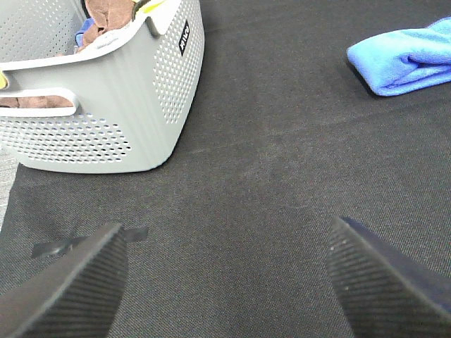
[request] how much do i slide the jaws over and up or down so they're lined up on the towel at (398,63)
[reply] 233 millimetres to the right / 20 millimetres up
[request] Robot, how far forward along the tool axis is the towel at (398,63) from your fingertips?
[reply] 366 millimetres
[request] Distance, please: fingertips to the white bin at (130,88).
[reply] 269 millimetres
